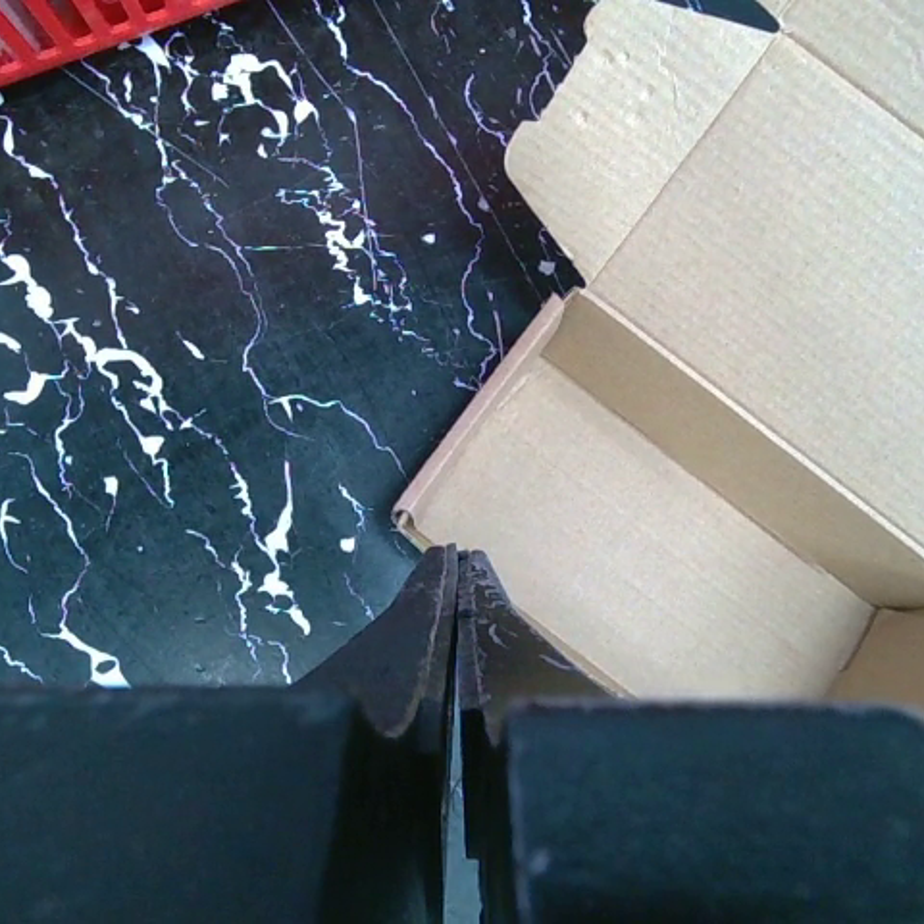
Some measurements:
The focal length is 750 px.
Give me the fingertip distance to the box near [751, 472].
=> 16 centimeters
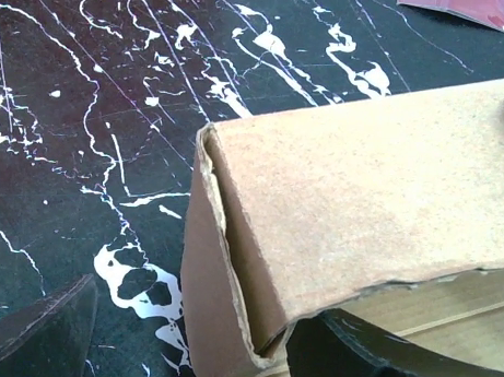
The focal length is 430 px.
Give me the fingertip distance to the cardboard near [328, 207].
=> 8 centimeters
